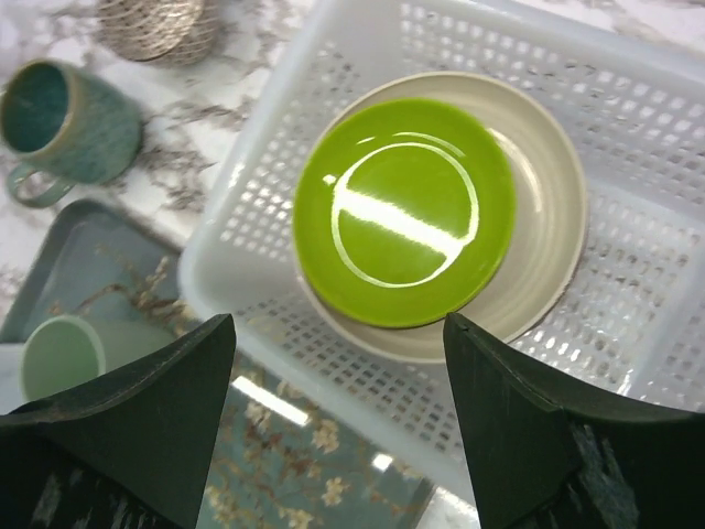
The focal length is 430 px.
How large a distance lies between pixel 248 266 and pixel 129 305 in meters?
0.171

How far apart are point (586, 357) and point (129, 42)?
1.597 ft

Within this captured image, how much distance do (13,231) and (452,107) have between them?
0.498 metres

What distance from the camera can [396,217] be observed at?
29.0cm

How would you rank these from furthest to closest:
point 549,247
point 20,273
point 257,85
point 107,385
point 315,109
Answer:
point 20,273
point 257,85
point 315,109
point 549,247
point 107,385

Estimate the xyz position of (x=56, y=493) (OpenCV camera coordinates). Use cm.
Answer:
(-4.3, 3.3, 6.2)

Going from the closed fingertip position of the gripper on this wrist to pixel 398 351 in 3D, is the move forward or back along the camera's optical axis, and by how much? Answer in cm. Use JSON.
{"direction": "forward", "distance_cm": 13.9}

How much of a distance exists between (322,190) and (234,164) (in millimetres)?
63

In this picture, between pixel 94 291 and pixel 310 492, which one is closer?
pixel 310 492

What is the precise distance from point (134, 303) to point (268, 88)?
257 millimetres

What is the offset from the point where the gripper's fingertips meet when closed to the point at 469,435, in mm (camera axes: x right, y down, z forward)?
(37, 26, -33)

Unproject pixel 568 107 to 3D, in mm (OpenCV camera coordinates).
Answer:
(143, -106, 286)

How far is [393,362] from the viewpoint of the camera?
0.332 metres

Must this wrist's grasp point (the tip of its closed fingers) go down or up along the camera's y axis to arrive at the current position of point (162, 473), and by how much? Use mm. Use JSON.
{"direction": "down", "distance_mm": 25}

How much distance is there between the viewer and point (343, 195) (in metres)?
0.303

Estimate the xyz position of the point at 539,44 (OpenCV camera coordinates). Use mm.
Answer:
(111, -134, 259)

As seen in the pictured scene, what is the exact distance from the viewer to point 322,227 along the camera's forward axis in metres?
0.305

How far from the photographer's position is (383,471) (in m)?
0.345

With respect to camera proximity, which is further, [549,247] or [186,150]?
[186,150]

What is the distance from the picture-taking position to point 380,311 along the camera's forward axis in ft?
0.922

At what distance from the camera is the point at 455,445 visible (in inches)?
10.32

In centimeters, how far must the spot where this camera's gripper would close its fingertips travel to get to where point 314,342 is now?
16.4

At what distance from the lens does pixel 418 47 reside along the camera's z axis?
12.45 inches

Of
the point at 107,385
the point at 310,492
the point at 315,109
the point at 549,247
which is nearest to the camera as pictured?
the point at 107,385

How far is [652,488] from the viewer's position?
1.94 inches

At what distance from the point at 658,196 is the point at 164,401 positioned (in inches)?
13.61

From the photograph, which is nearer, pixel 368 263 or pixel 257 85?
pixel 368 263
